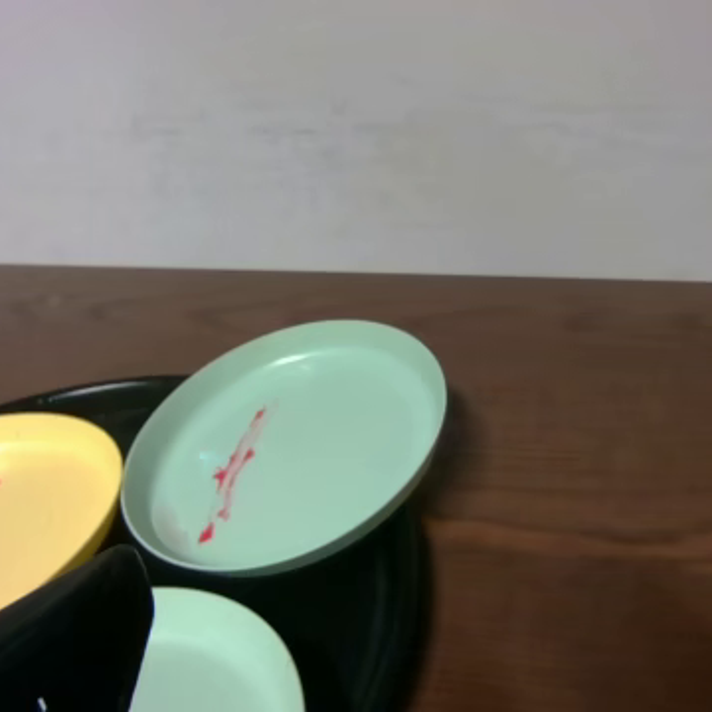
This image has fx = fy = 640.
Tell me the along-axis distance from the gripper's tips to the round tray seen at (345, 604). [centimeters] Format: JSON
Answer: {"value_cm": 14.7}
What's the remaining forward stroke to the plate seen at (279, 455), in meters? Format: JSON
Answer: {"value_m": 0.236}
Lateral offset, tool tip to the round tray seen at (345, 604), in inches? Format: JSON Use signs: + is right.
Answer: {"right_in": -1.9}
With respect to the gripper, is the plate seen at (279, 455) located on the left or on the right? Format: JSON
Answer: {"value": "left"}
